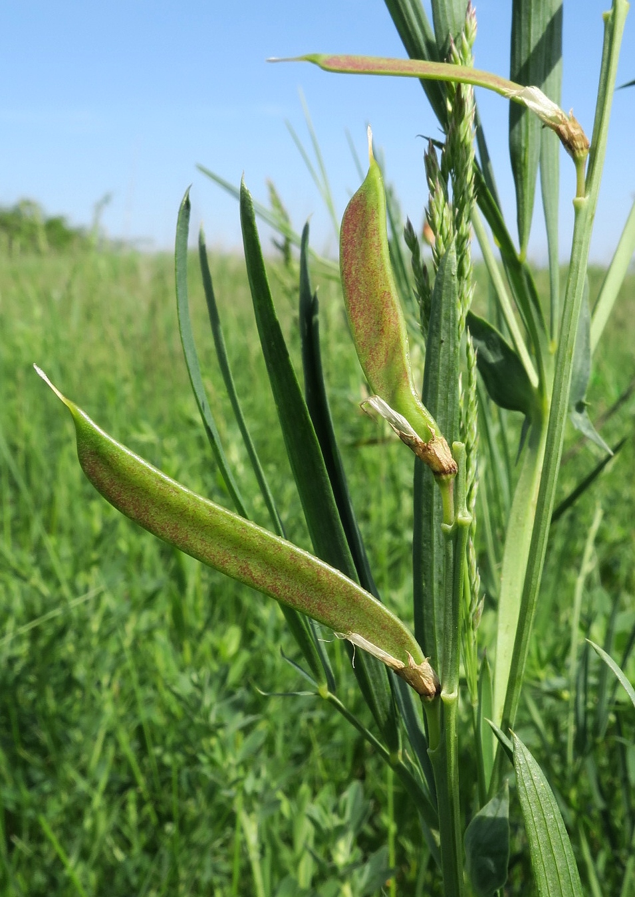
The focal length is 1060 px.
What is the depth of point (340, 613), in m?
0.11
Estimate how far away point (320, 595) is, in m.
0.11
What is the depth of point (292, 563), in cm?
11.0
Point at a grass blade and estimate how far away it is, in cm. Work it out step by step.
Pixel: (308, 461)
Opposite edges: (241, 187), (398, 748)
Apparent size = √((398 - 241)² + (748 - 187)²) = 583 px
True size ≈ 7.0 cm
Distance = focal length × true size / apparent size = 1060 × 7.0 / 583 = 12.7 cm
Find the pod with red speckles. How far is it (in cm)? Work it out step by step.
Pixel: (246, 550)
Opposite edges: (36, 369), (437, 679)
Apparent size = √((437 - 36)² + (679 - 369)²) = 507 px
True size ≈ 5.3 cm
Distance = focal length × true size / apparent size = 1060 × 5.3 / 507 = 11.1 cm
